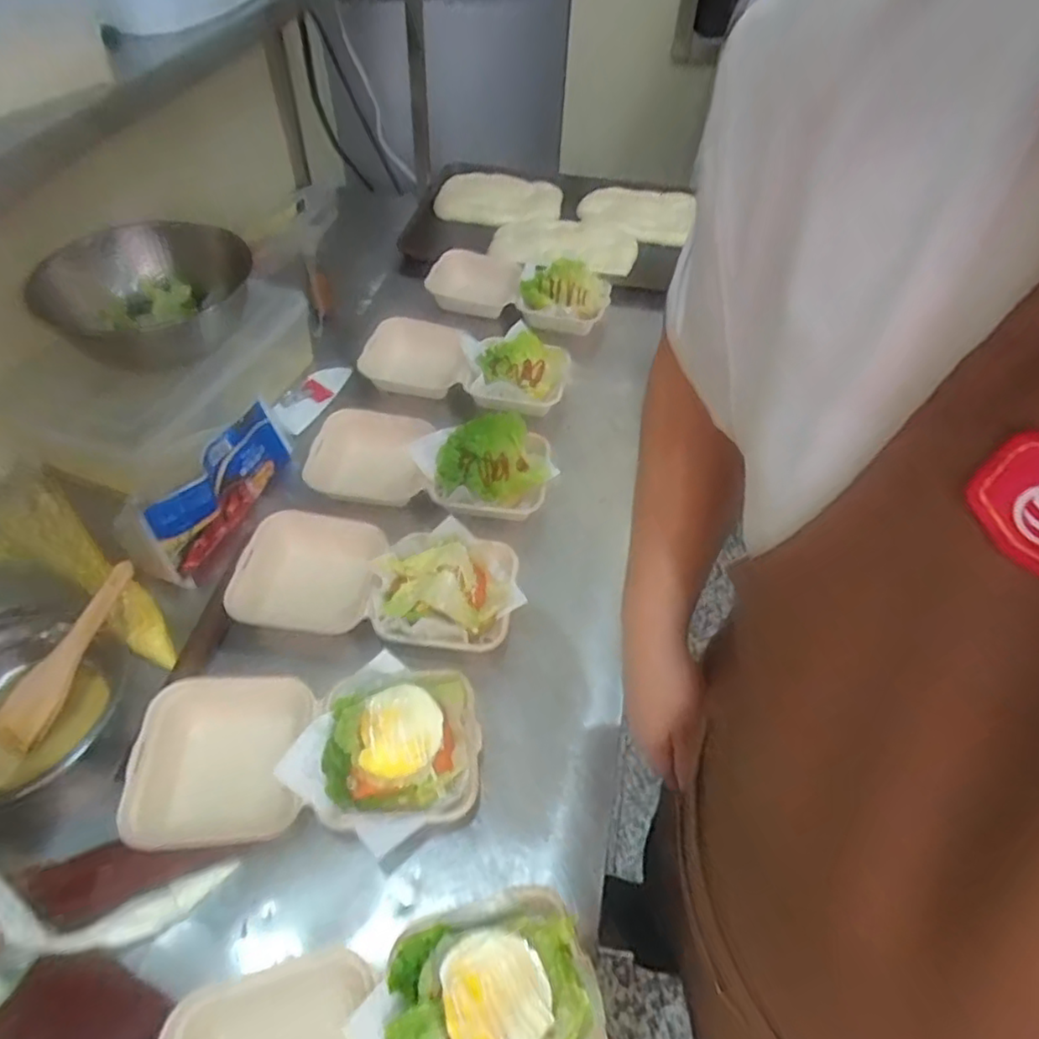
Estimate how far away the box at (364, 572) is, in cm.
74.6
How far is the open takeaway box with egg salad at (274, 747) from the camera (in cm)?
60.5
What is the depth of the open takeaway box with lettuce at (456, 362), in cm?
99.3
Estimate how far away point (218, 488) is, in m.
0.77
